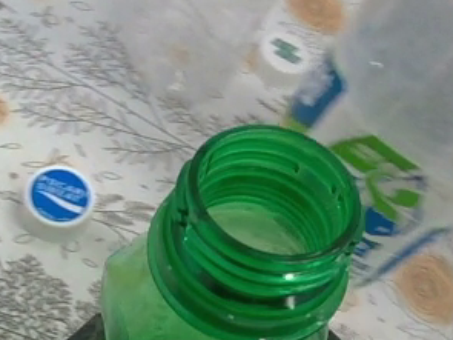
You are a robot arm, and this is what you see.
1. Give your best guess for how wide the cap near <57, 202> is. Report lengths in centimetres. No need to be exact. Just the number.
3
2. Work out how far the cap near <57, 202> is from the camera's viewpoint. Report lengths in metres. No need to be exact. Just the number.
0.25
